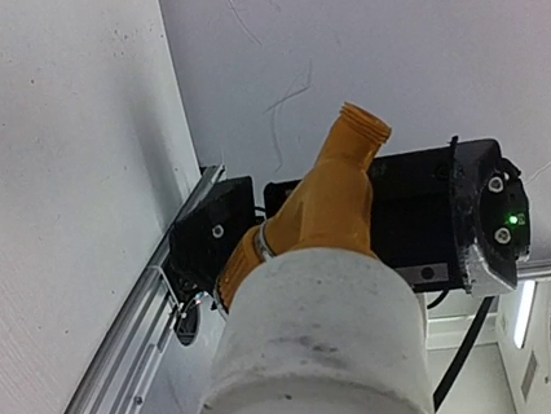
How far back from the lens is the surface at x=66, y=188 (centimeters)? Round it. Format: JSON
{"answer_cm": 43}

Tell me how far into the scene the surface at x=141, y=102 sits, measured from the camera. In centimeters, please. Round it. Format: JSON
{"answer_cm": 60}

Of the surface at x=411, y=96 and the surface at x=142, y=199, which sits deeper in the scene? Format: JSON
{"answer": "surface at x=411, y=96"}

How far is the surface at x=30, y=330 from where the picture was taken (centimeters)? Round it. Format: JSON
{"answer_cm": 36}

